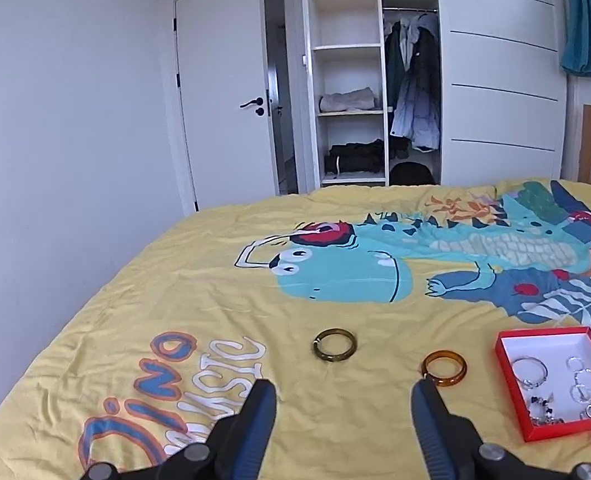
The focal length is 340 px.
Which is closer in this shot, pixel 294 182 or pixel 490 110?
pixel 490 110

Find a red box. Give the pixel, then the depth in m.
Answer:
(505, 368), 0.433 m

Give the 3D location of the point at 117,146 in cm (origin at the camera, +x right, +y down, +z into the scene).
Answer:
(-113.2, -62.3, 189.9)

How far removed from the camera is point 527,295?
1.998ft

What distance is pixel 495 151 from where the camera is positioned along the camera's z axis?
1534 mm

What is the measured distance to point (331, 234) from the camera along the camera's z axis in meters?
1.01

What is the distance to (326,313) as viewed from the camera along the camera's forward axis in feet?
2.18

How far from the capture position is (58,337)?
2.373 ft

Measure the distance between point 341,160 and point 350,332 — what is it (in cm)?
144.8

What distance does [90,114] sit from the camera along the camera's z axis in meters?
1.65

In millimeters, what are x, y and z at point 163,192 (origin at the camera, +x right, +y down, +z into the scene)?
(-980, -374, 2401)

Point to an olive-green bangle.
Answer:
(334, 346)

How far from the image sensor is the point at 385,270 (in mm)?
791

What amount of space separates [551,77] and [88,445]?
7.417ft

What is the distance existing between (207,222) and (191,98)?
1.39 meters

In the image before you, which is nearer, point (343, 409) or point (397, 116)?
point (343, 409)

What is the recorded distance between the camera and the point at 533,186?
1.10 meters

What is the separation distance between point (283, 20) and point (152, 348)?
220.4 cm

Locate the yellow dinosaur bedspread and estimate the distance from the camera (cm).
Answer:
[349, 479], 33.1 cm

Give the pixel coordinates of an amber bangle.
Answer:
(444,369)

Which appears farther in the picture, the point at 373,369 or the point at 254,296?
the point at 254,296
